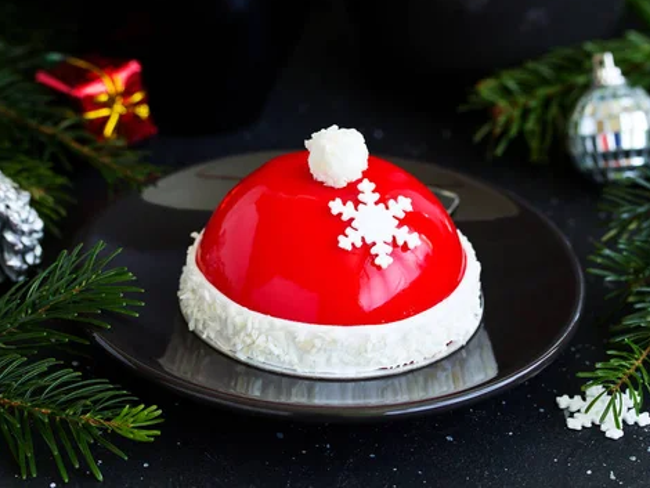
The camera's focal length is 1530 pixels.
1. How far is the santa hat cake near 331,267 located from the shiny red dome near 307,253?
0.008m
2. For real, which is bigger: the shiny red dome or the red gift box?
the shiny red dome
3. Give me the longest visible dimension of the dark ceramic plate.
0.154m
4. Check which of the red gift box and the dark ceramic plate is farther from the camera.
the red gift box
5. If you measured straight from the silver disco ball ornament near 616,126 to the red gift box near 105,96 with a ruler, what would you get?
0.191m
6. What would you say the width of the red gift box is?
0.029m
7. Find the depth of the shiny red dome.
0.447m
